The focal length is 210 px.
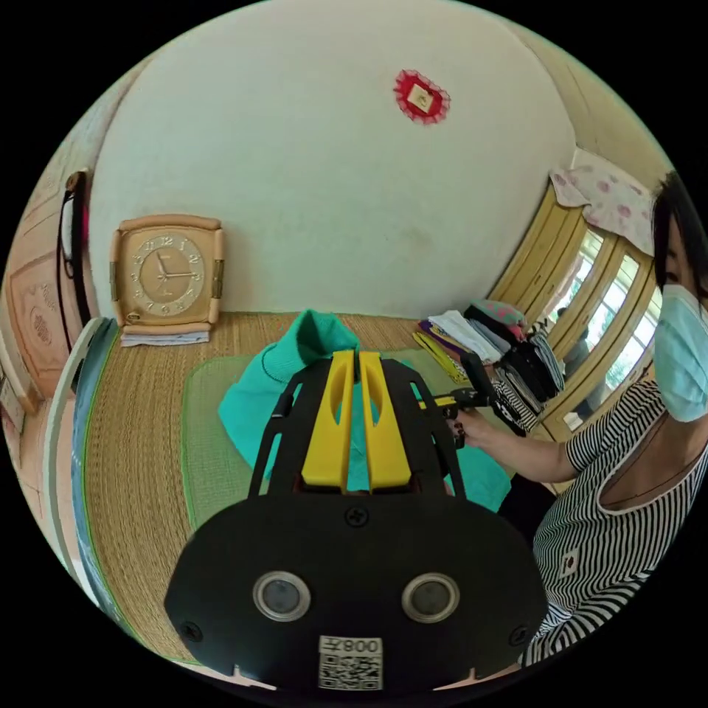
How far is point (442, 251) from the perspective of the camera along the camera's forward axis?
1128mm

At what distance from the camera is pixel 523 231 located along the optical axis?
4.474ft

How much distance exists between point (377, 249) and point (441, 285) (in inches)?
25.59

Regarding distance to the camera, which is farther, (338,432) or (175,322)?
(175,322)

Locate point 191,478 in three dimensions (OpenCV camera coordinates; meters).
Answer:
(-0.384, 0.271, 0.332)

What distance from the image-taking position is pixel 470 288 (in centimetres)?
156.9

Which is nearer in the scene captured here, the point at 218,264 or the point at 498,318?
the point at 218,264

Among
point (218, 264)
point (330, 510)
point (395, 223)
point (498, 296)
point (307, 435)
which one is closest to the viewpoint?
point (330, 510)

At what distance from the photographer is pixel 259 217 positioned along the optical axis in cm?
58.9

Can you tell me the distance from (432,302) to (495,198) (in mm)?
923

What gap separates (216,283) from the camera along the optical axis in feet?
1.913

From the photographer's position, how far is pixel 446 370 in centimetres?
109.5

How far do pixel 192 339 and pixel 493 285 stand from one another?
7.651ft

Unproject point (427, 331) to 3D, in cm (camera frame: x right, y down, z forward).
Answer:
(41.1, -17.0, 118.8)

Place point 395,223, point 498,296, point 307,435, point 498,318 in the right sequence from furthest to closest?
point 498,296 → point 498,318 → point 395,223 → point 307,435

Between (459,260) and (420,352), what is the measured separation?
76.2 cm

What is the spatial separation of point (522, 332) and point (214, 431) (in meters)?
2.033

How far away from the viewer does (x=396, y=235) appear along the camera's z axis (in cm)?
91.6

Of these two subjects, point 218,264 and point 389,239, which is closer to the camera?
point 218,264

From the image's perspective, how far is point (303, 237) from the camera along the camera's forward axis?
72.9cm

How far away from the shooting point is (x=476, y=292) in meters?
1.657

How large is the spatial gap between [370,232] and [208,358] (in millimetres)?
847

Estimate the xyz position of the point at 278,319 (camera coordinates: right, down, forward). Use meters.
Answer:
(-0.359, -0.181, 0.877)
